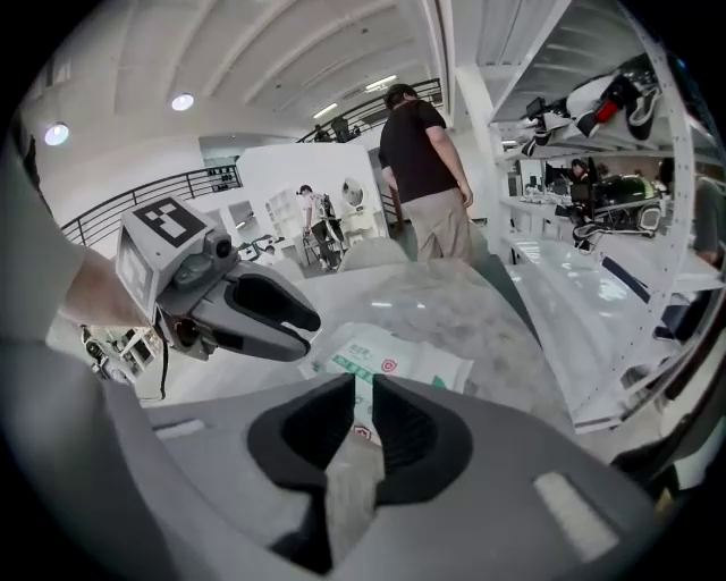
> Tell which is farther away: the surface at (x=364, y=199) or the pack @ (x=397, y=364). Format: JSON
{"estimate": "surface at (x=364, y=199)"}
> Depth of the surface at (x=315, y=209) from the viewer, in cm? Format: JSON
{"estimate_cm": 274}
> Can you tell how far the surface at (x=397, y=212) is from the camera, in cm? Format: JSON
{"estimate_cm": 458}
